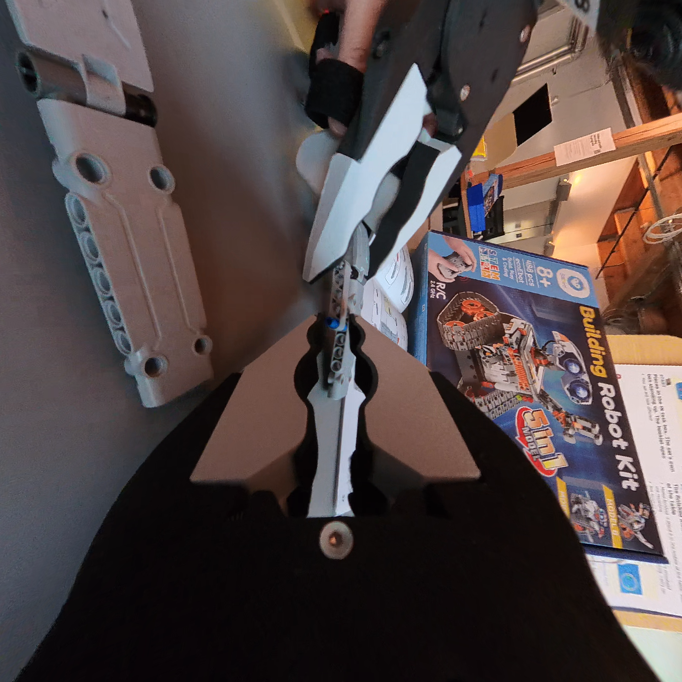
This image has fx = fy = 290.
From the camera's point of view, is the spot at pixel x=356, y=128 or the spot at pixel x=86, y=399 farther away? The spot at pixel x=356, y=128.
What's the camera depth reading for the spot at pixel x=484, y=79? ~13.7 centimeters.
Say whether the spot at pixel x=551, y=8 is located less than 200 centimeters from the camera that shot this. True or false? False.
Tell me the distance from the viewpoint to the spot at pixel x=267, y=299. ~13.7 centimeters.
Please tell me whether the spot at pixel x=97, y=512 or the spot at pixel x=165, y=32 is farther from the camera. The spot at pixel x=165, y=32.
